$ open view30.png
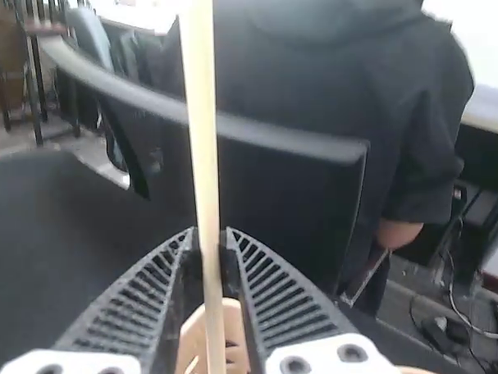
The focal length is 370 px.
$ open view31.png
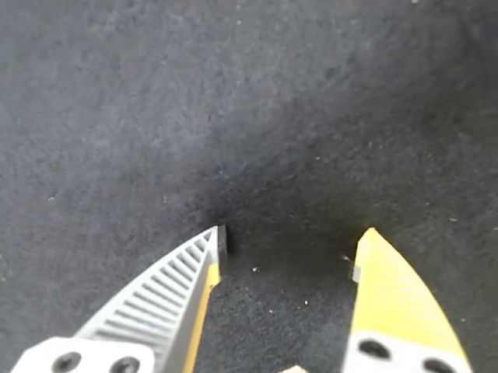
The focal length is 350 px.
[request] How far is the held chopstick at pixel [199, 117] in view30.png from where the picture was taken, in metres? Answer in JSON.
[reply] {"value_m": 0.107}
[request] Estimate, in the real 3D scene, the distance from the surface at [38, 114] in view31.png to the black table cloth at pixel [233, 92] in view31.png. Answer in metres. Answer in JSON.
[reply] {"value_m": 0.078}
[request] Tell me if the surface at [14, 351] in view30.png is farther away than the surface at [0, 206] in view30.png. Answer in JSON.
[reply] {"value": false}
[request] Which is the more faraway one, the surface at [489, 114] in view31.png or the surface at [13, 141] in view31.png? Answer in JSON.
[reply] {"value": "surface at [13, 141] in view31.png"}
